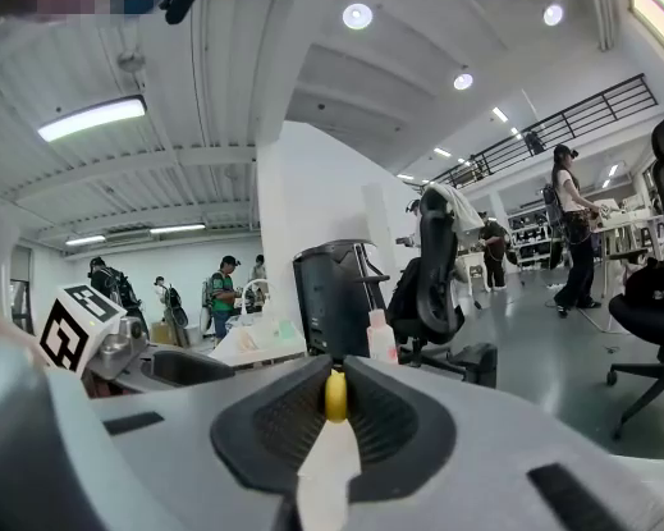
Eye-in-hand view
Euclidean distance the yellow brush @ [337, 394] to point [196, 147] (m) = 2.95
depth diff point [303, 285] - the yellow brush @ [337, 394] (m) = 1.64
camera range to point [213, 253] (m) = 4.15
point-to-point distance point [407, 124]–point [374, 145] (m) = 1.30
